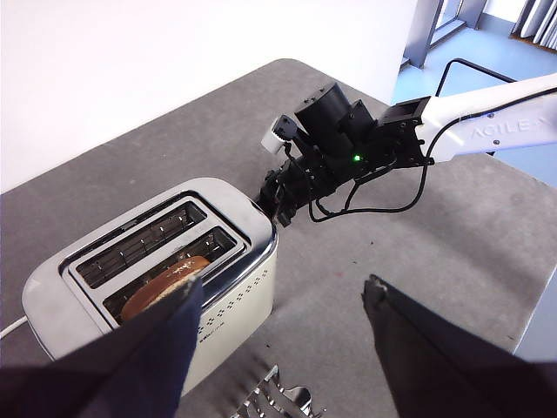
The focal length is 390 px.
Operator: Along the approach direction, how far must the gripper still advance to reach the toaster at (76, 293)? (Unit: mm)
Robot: approximately 217 mm
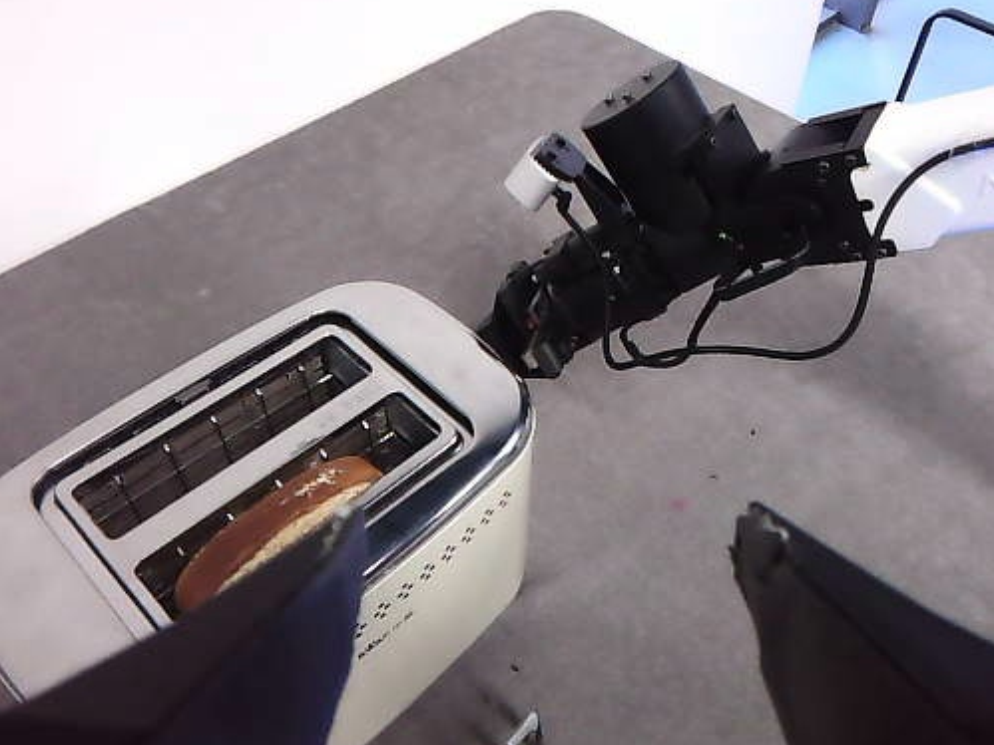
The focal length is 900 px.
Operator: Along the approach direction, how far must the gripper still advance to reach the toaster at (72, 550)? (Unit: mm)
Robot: approximately 214 mm
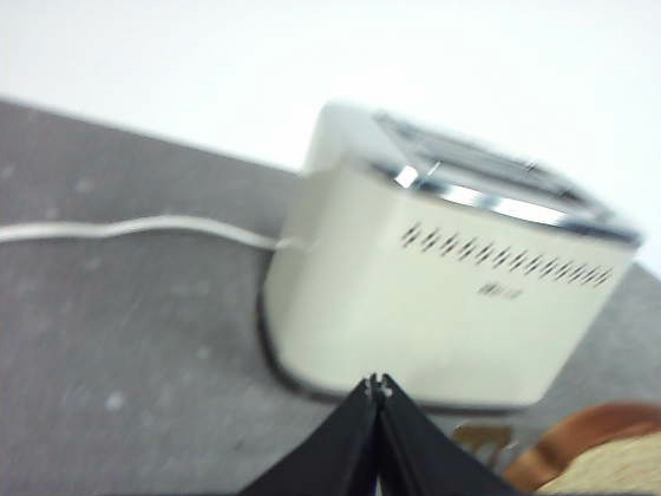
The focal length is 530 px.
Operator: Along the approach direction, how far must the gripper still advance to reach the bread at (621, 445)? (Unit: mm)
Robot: approximately 81 mm
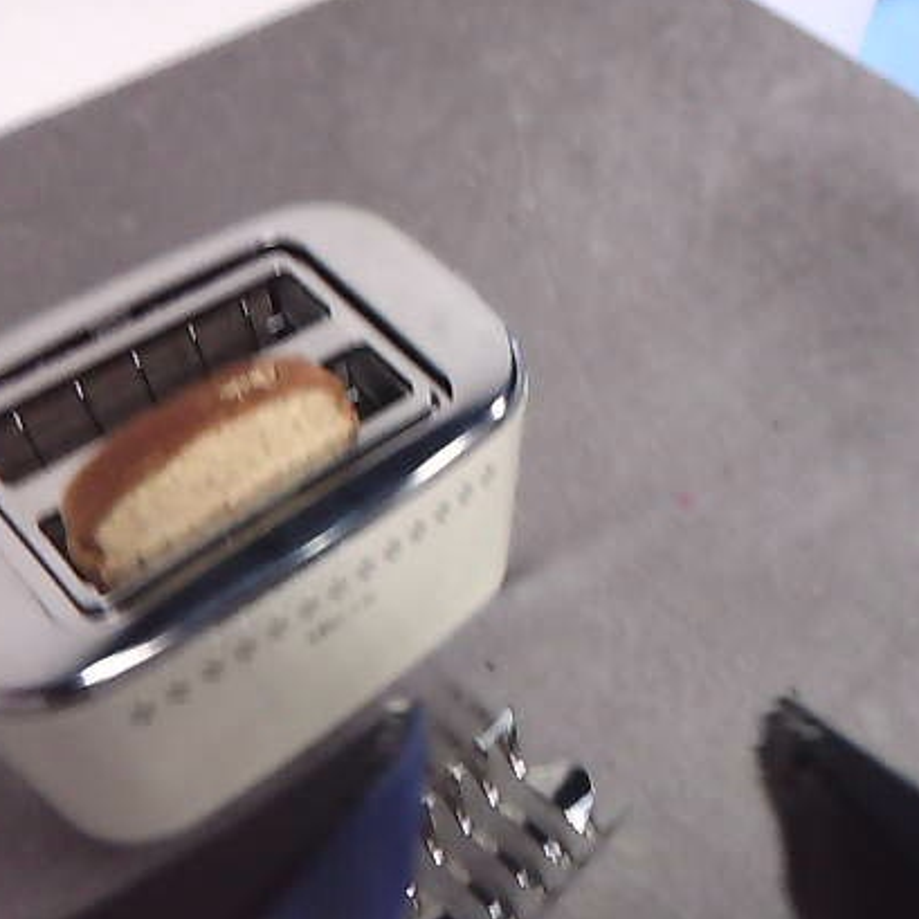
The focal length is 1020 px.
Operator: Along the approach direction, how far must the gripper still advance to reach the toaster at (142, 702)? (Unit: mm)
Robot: approximately 199 mm
